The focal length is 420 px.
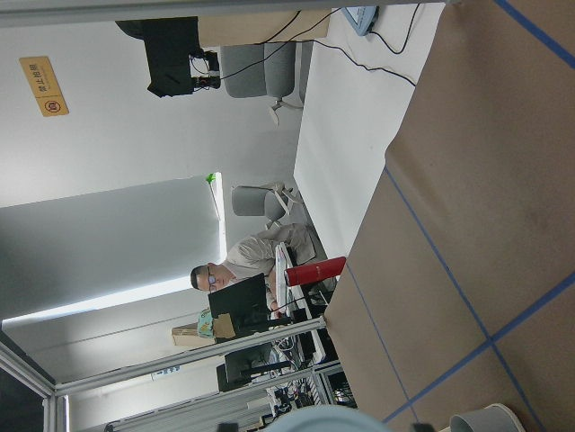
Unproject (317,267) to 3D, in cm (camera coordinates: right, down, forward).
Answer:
(10.1, 18.5, 144.9)

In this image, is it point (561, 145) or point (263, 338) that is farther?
point (263, 338)

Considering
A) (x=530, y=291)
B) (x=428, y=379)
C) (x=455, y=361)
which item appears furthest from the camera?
(x=428, y=379)

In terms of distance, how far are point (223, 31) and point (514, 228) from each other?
3.137 feet

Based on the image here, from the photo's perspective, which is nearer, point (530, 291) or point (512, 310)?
point (530, 291)

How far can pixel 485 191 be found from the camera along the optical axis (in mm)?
620

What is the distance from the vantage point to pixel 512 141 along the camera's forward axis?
0.554 metres

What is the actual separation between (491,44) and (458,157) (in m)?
0.173

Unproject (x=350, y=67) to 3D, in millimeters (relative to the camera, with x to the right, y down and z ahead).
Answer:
(176, -418, 1178)

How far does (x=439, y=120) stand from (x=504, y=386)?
17.37 inches

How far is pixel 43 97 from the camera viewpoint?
2581 millimetres

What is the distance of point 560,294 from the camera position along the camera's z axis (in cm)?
52.7

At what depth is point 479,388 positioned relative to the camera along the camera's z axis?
0.722 m

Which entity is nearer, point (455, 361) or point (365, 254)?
point (455, 361)

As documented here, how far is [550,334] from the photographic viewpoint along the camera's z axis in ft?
1.816

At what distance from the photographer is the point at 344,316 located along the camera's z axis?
1.309 meters

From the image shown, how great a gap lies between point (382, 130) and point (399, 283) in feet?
1.320

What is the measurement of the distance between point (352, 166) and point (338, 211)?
8.95 inches

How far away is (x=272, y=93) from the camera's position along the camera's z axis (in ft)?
8.100

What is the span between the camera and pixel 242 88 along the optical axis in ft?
8.054

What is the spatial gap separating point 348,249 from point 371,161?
15.46 inches

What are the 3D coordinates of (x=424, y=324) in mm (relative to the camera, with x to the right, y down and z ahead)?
(281, 227, 859)

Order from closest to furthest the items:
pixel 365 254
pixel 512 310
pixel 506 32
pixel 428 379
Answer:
pixel 506 32 < pixel 512 310 < pixel 428 379 < pixel 365 254
